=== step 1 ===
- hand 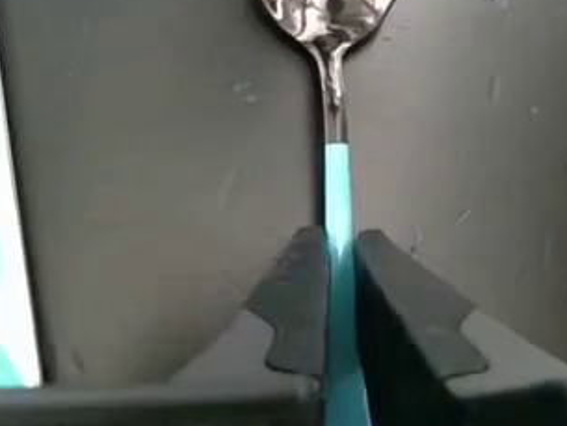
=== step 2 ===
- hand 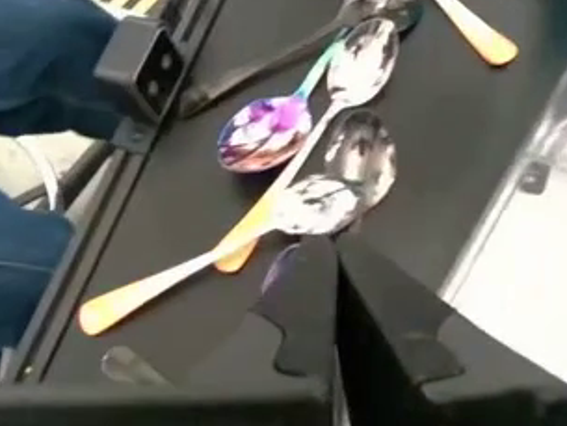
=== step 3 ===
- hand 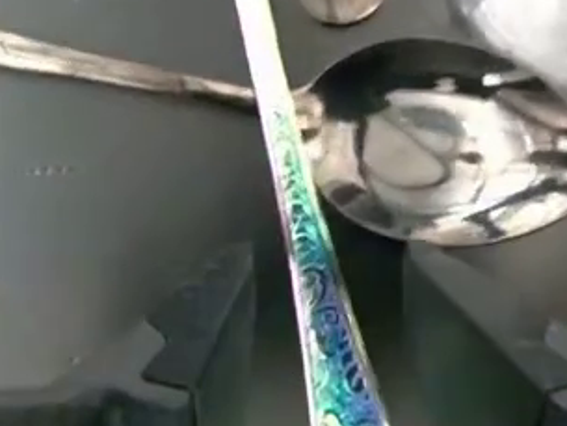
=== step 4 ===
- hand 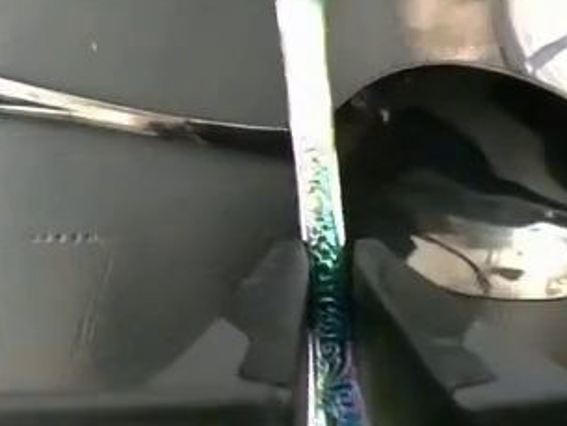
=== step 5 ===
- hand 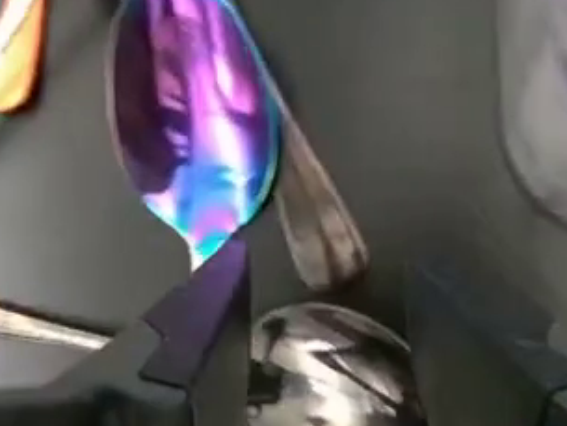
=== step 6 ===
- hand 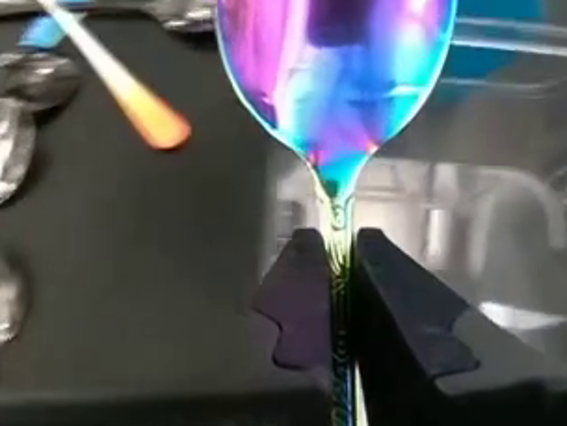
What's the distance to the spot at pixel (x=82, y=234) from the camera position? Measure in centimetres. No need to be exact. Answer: 28
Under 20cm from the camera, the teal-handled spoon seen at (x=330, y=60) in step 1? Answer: yes
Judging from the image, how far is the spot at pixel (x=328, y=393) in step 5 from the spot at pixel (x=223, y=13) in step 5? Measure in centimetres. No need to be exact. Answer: 8
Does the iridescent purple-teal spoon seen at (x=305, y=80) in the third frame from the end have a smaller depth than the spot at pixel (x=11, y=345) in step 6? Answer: yes
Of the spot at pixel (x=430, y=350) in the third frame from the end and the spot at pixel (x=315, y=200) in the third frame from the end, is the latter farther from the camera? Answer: yes
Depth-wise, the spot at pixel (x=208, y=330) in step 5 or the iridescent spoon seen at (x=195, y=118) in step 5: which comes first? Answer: spot at pixel (x=208, y=330) in step 5
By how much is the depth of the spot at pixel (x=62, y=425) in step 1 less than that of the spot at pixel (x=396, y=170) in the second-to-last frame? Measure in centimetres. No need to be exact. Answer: 11
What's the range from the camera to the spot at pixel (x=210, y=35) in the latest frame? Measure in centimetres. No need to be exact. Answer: 32
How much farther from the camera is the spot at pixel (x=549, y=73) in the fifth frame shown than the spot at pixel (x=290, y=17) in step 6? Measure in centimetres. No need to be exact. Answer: 5
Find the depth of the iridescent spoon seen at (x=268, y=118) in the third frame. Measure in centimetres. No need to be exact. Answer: 12
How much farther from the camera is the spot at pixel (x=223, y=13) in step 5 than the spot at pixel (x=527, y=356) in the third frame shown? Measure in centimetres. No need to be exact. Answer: 6
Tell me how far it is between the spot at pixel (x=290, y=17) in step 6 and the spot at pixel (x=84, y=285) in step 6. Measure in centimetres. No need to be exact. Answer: 21
